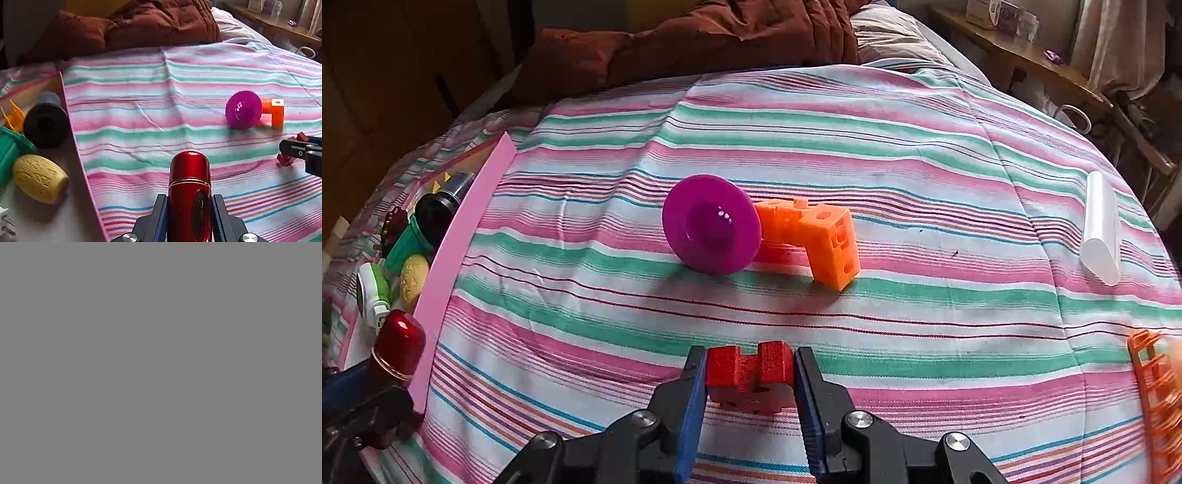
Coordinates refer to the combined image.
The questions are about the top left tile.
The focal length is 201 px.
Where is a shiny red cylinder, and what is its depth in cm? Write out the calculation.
Location: (190, 205)
Edges: (167, 210), (210, 210)
Size in the image = 210 - 167 = 43 px
True size ≈ 2.3 cm
Depth = focal length × true size / size in the image = 201 × 2.3 / 43 = 10.8 cm
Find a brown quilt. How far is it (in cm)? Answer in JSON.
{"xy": [158, 17], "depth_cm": 40.1}
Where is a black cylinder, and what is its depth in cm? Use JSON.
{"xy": [46, 124], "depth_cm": 18.0}
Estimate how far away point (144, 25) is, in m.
0.378
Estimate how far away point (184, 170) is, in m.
0.114
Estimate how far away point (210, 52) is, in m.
0.434
